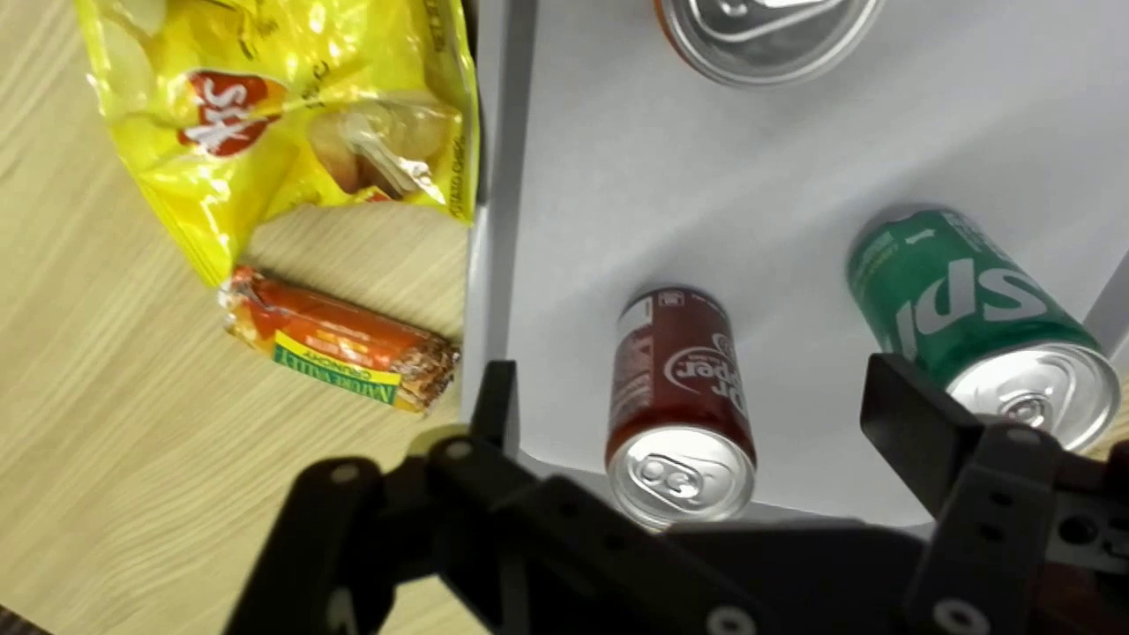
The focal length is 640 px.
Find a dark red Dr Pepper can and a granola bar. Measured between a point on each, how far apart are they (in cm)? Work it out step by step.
Dark red Dr Pepper can: at (675, 378), depth ≈ 24.7 cm
Granola bar: at (340, 339), depth ≈ 32.9 cm
Offset across the image ≈ 15.8 cm
Depth offset = 32.9 - 24.7 = 8.2 cm
Distance = √(offset across the image² + depth offset²) = √(15.8² + 8.2²) = 17.8 cm
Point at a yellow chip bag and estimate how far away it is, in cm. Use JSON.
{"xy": [291, 115], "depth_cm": 25.9}
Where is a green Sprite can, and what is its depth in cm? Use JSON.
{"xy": [961, 291], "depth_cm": 22.4}
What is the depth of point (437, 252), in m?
0.324
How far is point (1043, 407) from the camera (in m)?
0.205
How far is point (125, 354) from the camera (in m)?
0.382
